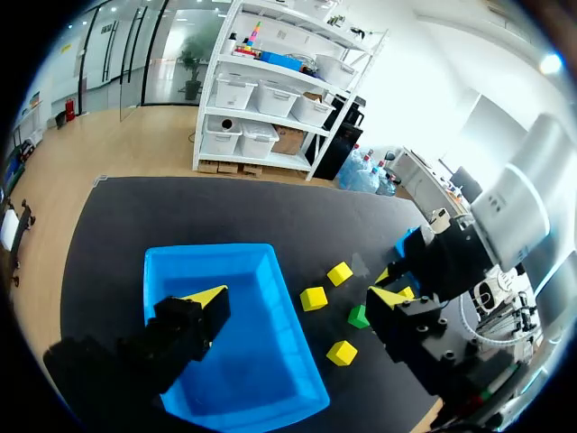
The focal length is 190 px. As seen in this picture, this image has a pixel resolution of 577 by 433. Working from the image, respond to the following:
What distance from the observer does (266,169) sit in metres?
1.749

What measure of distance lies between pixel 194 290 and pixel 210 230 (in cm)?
11.7

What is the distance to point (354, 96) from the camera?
128.7 centimetres

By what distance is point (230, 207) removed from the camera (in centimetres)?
36.2

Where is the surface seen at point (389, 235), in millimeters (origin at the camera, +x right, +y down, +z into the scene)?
(282, 47, 529)

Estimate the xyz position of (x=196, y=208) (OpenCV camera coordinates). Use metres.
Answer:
(-0.193, -0.022, 0.326)

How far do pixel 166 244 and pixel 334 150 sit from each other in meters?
1.780

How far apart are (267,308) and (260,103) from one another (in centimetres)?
140.4

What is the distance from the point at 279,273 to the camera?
0.771 feet

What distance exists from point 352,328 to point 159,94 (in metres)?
3.375

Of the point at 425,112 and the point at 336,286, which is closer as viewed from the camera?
the point at 336,286

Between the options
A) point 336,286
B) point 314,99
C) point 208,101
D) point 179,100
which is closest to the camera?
point 336,286

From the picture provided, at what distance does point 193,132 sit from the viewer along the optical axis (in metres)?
1.765

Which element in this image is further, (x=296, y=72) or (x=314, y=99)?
(x=314, y=99)

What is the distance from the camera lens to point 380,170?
1877mm

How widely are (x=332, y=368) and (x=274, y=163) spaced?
63.28 inches

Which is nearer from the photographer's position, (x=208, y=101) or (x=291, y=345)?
(x=291, y=345)

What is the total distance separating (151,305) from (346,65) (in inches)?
65.32

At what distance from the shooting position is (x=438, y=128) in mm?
2368

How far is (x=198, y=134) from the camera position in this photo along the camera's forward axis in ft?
3.929

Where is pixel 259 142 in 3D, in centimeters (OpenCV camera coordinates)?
(-30.7, -62.7, 142.8)

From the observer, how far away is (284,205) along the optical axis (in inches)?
16.89

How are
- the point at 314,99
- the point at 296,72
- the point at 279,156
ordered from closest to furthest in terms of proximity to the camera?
the point at 296,72
the point at 314,99
the point at 279,156
